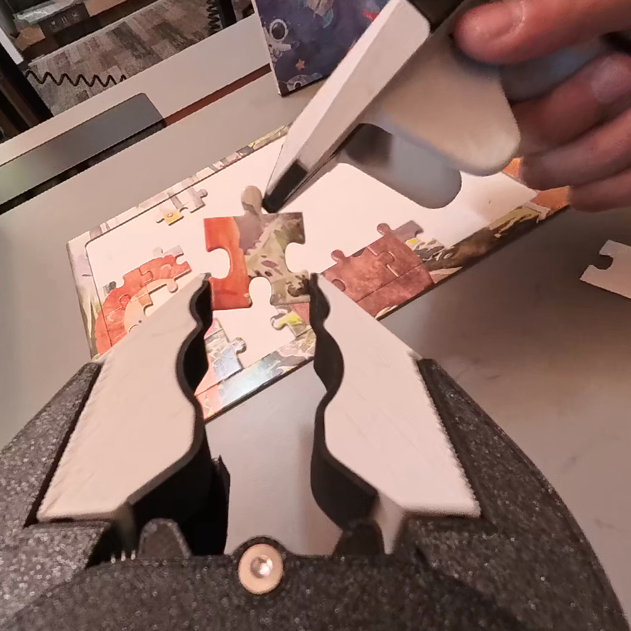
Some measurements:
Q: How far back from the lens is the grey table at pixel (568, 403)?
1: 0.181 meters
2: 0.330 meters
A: 1
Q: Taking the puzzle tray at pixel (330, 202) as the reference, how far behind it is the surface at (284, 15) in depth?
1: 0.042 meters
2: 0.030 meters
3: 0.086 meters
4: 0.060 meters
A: 4
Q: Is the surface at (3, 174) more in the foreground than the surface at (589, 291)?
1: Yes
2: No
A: 2
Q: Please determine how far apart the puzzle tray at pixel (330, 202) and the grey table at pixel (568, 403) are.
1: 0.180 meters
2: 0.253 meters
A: 1
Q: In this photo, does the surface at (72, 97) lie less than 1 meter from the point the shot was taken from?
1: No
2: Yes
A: 1
